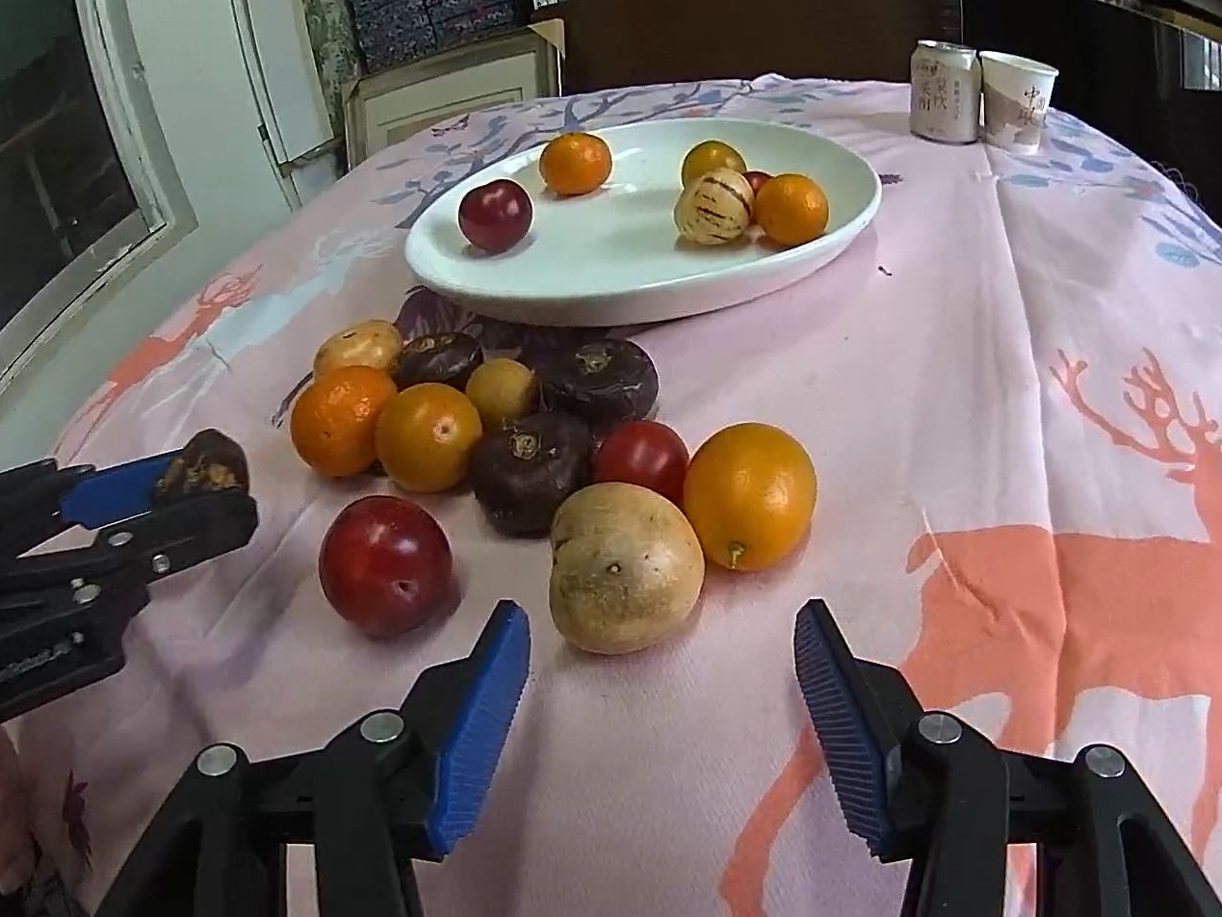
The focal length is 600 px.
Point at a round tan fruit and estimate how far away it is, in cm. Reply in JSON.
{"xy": [625, 582], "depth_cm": 12.9}
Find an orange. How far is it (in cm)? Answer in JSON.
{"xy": [748, 490], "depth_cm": 14.6}
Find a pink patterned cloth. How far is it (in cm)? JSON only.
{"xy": [1112, 504], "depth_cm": 15.3}
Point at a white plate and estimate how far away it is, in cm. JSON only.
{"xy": [599, 260], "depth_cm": 29.0}
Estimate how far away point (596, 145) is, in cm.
34.0
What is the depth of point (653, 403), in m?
0.207
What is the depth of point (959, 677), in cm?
12.5
